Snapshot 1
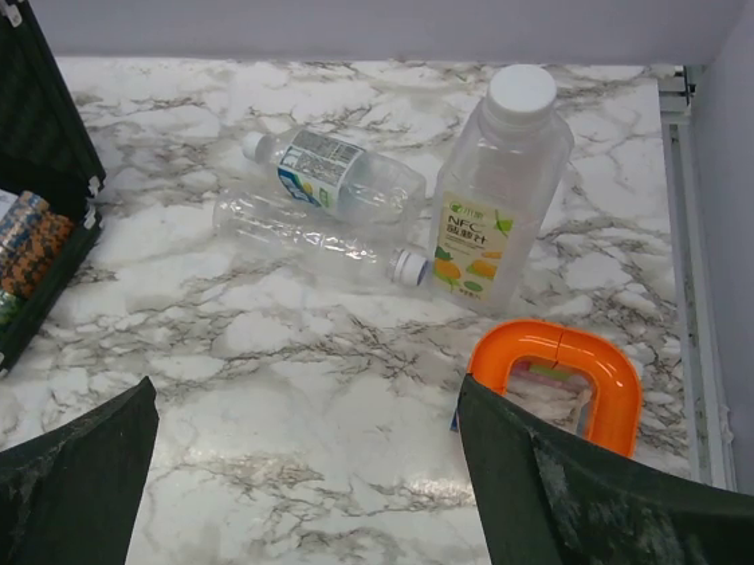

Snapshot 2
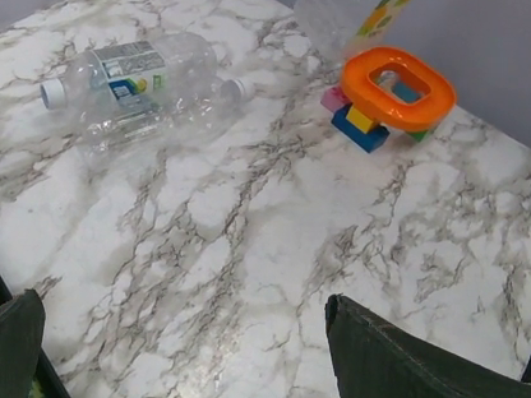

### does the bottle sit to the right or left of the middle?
Left

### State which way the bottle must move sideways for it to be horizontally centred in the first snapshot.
Left

